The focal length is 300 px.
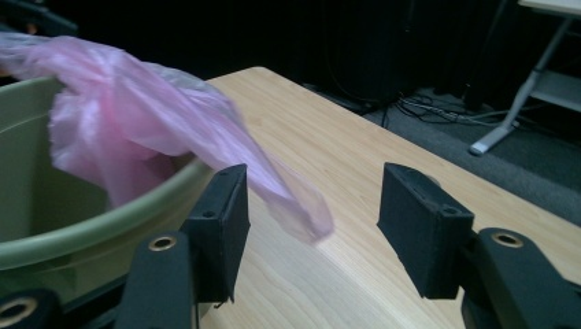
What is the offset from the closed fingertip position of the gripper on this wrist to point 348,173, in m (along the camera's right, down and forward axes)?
(0.086, 0.008, 0.371)

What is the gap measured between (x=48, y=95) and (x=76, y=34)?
5.52 inches

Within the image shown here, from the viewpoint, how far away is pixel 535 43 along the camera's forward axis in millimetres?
1689

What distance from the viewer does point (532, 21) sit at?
1647 millimetres

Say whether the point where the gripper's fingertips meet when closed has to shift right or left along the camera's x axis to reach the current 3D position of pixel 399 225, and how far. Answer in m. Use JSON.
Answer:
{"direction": "right", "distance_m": 0.024}

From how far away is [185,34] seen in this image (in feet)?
4.441

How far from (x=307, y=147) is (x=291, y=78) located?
144.4 centimetres

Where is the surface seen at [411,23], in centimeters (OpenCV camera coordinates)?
(65.2, -75.1, 158.6)

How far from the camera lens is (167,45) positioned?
1.324 metres

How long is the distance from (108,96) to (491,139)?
1.980m

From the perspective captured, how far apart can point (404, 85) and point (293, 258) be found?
1904 mm

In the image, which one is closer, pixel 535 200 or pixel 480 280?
pixel 480 280

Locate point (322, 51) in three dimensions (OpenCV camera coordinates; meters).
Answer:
(0.193, -0.666, 1.757)

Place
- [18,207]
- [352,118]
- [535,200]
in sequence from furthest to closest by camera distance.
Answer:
1. [535,200]
2. [352,118]
3. [18,207]

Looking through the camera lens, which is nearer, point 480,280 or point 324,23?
point 480,280

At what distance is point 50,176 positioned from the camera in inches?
10.64

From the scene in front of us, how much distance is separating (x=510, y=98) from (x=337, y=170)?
1976 millimetres

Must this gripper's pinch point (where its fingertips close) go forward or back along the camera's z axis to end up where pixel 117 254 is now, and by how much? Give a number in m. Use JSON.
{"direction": "forward", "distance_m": 0.048}

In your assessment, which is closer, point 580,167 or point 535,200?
point 535,200

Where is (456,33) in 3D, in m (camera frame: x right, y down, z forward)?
(1.090, -0.853, 1.930)

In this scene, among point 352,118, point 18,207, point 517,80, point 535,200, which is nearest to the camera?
point 18,207

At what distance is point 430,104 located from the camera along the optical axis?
2057 millimetres

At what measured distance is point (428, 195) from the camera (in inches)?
3.07

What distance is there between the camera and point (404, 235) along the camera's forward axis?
0.085 meters

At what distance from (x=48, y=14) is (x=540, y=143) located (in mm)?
2246

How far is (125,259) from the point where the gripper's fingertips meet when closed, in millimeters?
123

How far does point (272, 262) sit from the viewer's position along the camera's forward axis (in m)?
0.353
